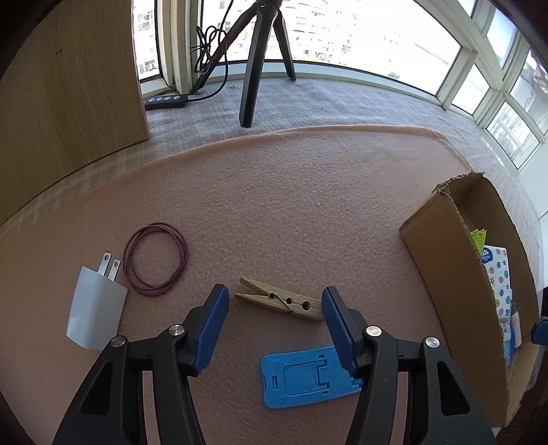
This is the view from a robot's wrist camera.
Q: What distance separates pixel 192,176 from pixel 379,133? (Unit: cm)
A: 25.8 cm
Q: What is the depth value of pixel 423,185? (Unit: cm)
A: 21.7 cm
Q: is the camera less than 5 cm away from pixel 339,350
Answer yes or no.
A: no
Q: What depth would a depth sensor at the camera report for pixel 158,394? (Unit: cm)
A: 4.2 cm
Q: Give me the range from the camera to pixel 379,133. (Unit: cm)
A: 25.5 cm
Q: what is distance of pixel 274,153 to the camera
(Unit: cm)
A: 19.6 cm
